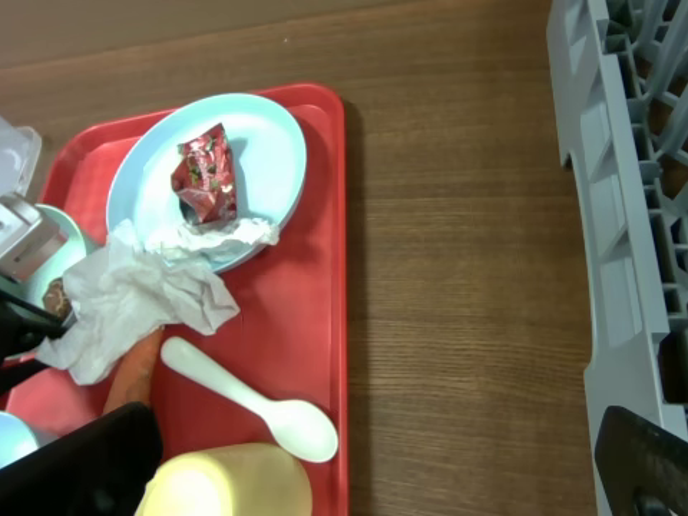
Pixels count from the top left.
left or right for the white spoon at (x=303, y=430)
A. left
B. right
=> A
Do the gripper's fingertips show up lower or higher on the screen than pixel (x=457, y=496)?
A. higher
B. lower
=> A
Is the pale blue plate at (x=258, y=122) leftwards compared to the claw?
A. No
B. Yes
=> B
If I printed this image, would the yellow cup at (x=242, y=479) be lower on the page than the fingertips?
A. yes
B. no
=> A
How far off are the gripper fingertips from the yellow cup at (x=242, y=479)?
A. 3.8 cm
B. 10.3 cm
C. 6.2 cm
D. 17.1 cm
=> D
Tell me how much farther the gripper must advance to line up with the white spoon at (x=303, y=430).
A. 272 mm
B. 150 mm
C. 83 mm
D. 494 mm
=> B
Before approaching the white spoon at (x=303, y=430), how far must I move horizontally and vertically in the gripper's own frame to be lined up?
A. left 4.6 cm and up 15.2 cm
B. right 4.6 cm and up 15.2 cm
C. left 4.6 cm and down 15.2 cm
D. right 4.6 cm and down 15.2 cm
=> C
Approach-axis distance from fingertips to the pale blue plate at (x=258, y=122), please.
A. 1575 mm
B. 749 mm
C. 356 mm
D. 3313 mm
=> C
